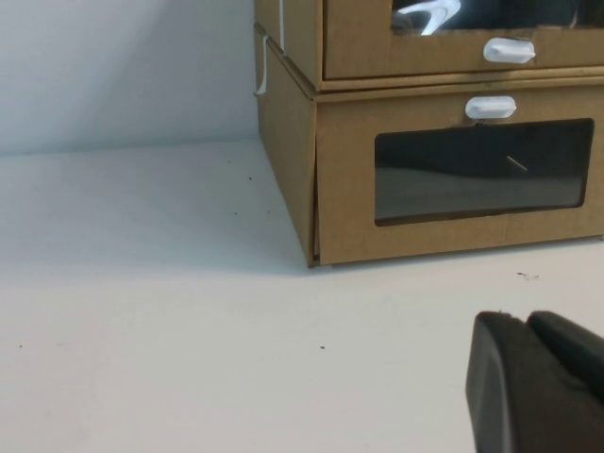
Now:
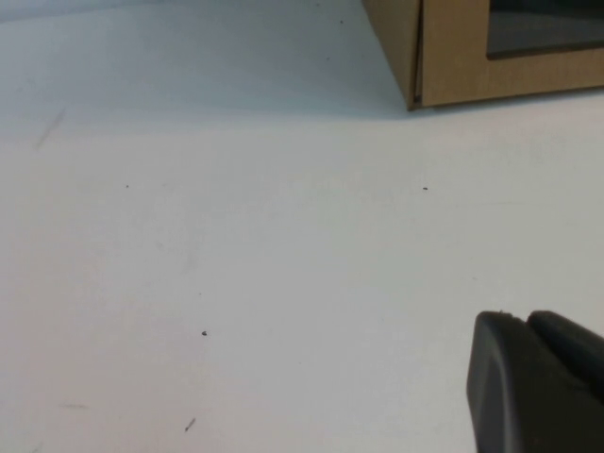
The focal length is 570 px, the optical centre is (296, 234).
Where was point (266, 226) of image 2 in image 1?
[163, 389]
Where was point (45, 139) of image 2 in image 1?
out of view
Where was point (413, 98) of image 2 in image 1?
[313, 256]
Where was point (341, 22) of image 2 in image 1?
[250, 178]
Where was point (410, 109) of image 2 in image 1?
[309, 265]
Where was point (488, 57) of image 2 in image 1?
[376, 223]
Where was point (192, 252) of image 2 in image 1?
[81, 421]
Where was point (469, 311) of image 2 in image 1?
out of view
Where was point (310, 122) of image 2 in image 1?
[216, 276]
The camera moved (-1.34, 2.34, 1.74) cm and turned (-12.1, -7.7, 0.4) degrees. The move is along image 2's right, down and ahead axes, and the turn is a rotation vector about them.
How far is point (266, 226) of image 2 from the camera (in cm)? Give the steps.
Match in image 1: (163, 389)
Lens distortion: small
Corrected for the turn = (163, 389) rotated by (12.1, 7.7, -0.4) degrees = (246, 264)
Shift in y = 264 - 226 = 38 px
Pixels from centre = 264 - 234 = 30 px
Depth = (focal length · move down - pixels from centre · move ahead) / shift = (570 · 2.34 - 30 · 1.74) / 38 = (1333.8 - 52.2) / 38 = 1281.6 / 38 = 33.7 cm
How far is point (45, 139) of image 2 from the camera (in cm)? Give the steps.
Match in image 1: out of view, so can't triangulate
Depth ≈ 44.7 cm
